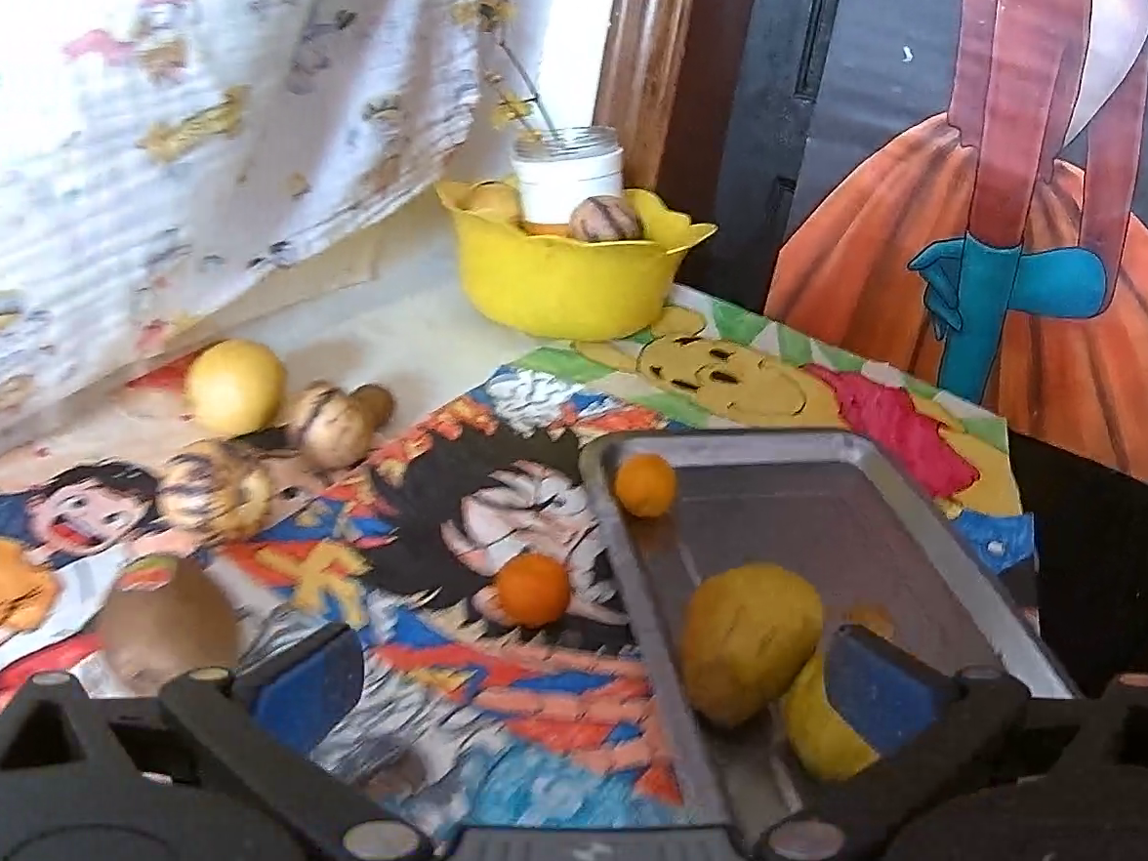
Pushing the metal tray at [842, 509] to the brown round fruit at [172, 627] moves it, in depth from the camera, closer
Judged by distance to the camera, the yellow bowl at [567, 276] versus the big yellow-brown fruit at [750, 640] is farther.
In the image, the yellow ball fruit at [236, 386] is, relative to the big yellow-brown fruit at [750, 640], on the left.
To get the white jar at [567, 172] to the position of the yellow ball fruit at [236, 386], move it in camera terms 177 millimetres to the left, 168 millimetres down and 137 millimetres back.
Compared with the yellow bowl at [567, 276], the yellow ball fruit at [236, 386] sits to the left in the photo.
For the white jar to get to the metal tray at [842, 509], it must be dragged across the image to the right.
